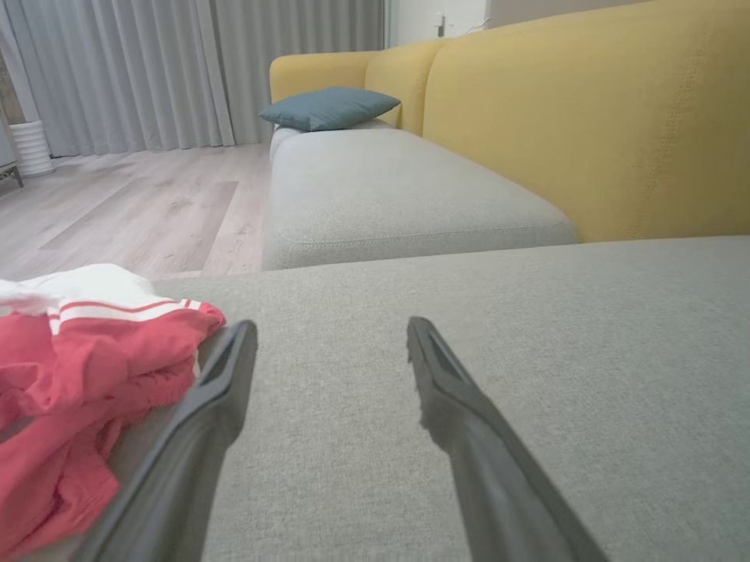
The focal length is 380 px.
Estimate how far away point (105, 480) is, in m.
0.199
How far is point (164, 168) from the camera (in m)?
2.771
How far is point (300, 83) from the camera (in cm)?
258.9
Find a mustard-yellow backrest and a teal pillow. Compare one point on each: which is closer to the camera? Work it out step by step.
Mustard-yellow backrest: at (640, 108), depth ≈ 56.9 cm
Teal pillow: at (334, 108), depth ≈ 159.6 cm
Depths: 56.9 < 159.6
Answer: mustard-yellow backrest
